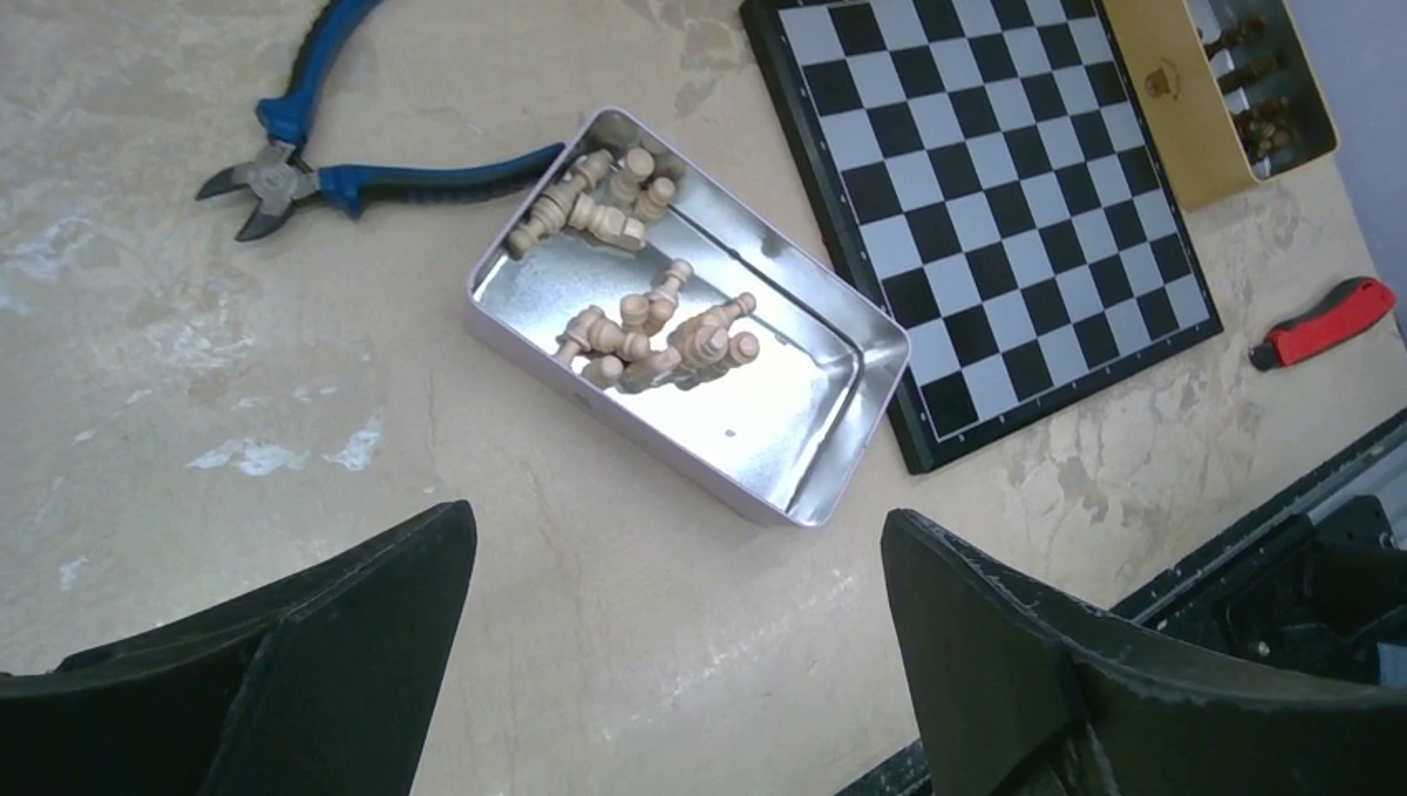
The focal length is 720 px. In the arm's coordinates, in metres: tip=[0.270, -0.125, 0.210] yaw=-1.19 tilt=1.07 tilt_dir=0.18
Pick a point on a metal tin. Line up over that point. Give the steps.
Metal tin: pixel (764, 431)
Spot straight below the gripper: (547, 530)
Offset right in the picture ≈ 0.109 m
Offset up in the picture ≈ 0.052 m
Picture right, in the arm's axes = (cos(yaw), sin(yaw)) = (cos(-1.19), sin(-1.19)) = (0.372, -0.928)
Picture up, in the arm's axes = (-sin(yaw), cos(yaw)) = (0.928, 0.372)
Move = offset right × picture right + offset up × picture up = 0.109 × (0.372, -0.928) + 0.052 × (0.928, 0.372) = (0.089, -0.082) m
New position = tip + move = (0.270, -0.125) + (0.089, -0.082) = (0.359, -0.207) m
Length of the move = √(0.089² + (-0.082)²) = 0.121 m
Lined up before the move (within 0.02 m)? 0.121 ≥ 0.02, so no
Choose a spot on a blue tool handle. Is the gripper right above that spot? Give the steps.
Blue tool handle: pixel (286, 111)
Spot straight below the gripper: (547, 530)
Offset right in the picture ≈ -0.120 m
Offset up in the picture ≈ 0.171 m
Picture right, in the arm's axes = (cos(yaw), sin(yaw)) = (cos(-1.19), sin(-1.19)) = (0.372, -0.928)
Picture up, in the arm's axes = (-sin(yaw), cos(yaw)) = (0.928, 0.372)
Move = offset right × picture right + offset up × picture up = -0.120 × (0.372, -0.928) + 0.171 × (0.928, 0.372) = (0.114, 0.175) m
New position = tip + move = (0.270, -0.125) + (0.114, 0.175) = (0.384, 0.050) m
Length of the move = √(0.114² + 0.175²) = 0.209 m
Lined up (within 0.02 m)? 0.209 ≥ 0.02, so no
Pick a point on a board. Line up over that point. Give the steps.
Board: pixel (1004, 231)
Spot straight below the gripper: (547, 530)
Offset right in the picture ≈ 0.264 m
Offset up in the picture ≈ 0.182 m
Picture right, in the arm's axes = (cos(yaw), sin(yaw)) = (cos(-1.19), sin(-1.19)) = (0.372, -0.928)
Picture up, in the arm's axes = (-sin(yaw), cos(yaw)) = (0.928, 0.372)
Move = offset right × picture right + offset up × picture up = 0.264 × (0.372, -0.928) + 0.182 × (0.928, 0.372) = (0.267, -0.177) m
New position = tip + move = (0.270, -0.125) + (0.267, -0.177) = (0.537, -0.302) m
Length of the move = √(0.267² + (-0.177)²) = 0.320 m
Lined up before the move (within 0.02 m)? 0.320 ≥ 0.02, so no
